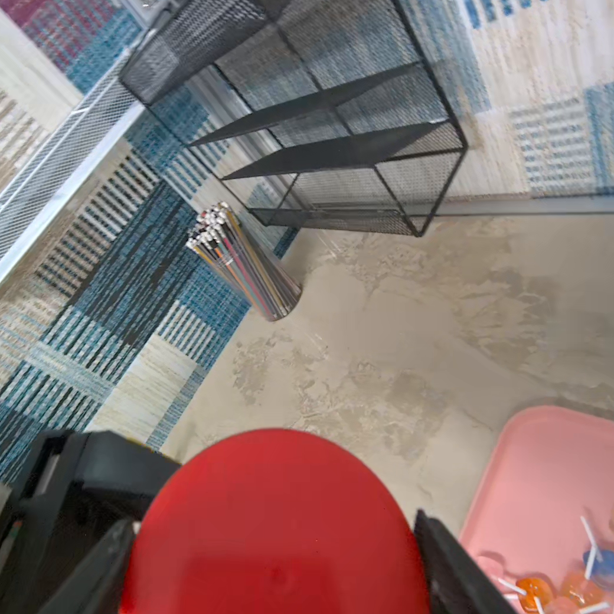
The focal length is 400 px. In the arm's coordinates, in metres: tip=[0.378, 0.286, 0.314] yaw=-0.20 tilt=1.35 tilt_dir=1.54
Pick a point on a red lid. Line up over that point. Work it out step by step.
Red lid: at (277, 572)
Spot straight below the gripper: (278, 549)
Offset right in the picture ≈ 0.008 m
Offset up in the picture ≈ -0.010 m
Picture right, in the arm's axes = (cos(yaw), sin(yaw)) = (cos(-0.20), sin(-0.20)) = (0.980, -0.199)
Picture up, in the arm's axes = (-sin(yaw), cos(yaw)) = (0.199, 0.980)
Move = offset right · picture right + offset up · picture up = 0.008 · (0.980, -0.199) + (-0.010) · (0.199, 0.980) = (0.006, -0.011) m
New position = tip + move = (0.378, 0.286) + (0.006, -0.011) = (0.384, 0.275) m
Length of the move = √(0.006² + (-0.011)²) = 0.013 m
Lined up before moving (within 0.02 m)? 0.013 < 0.02, so yes
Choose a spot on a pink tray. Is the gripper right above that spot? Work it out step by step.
Pink tray: at (572, 462)
Spot straight below the gripper: (278, 549)
Offset right in the picture ≈ 0.070 m
Offset up in the picture ≈ 0.127 m
Picture right, in the arm's axes = (cos(yaw), sin(yaw)) = (cos(-0.20), sin(-0.20)) = (0.980, -0.199)
Picture up, in the arm's axes = (-sin(yaw), cos(yaw)) = (0.199, 0.980)
Move = offset right · picture right + offset up · picture up = 0.070 · (0.980, -0.199) + 0.127 · (0.199, 0.980) = (0.094, 0.111) m
New position = tip + move = (0.378, 0.286) + (0.094, 0.111) = (0.472, 0.397) m
Length of the move = √(0.094² + 0.111²) = 0.145 m
Lined up (within 0.02 m)? 0.145 ≥ 0.02, so no
